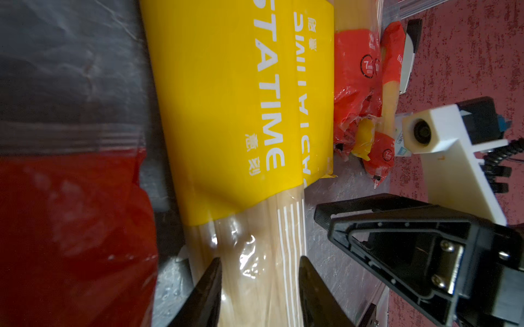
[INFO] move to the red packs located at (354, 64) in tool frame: 9.1 centimeters right / 8.7 centimeters up / 13.0 centimeters forward
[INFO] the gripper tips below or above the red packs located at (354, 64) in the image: below
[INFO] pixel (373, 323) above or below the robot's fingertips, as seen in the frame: below
